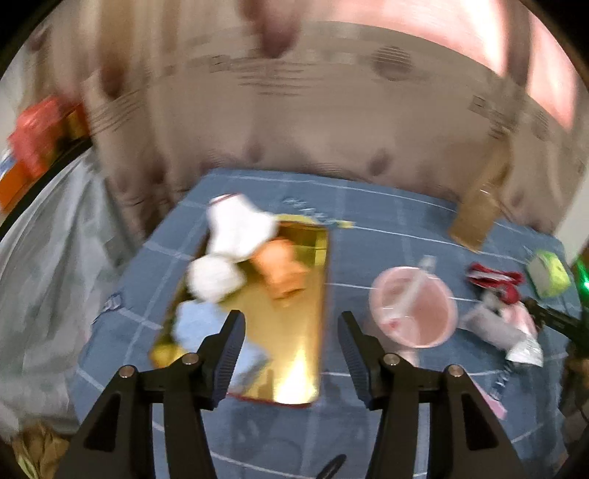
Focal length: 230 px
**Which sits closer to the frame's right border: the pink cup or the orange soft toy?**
The pink cup.

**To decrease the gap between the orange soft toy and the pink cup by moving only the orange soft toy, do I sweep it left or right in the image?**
Right.

